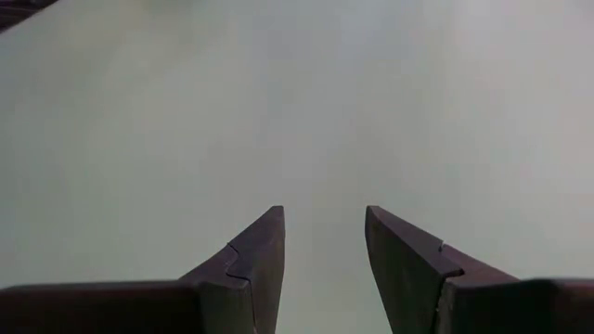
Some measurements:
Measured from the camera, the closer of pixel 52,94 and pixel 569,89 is pixel 569,89.
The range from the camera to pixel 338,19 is 27.4 cm.
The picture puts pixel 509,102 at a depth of 23.8 cm.
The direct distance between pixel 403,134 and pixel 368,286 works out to 12.2 cm.
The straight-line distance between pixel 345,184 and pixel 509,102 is 14.5 cm.
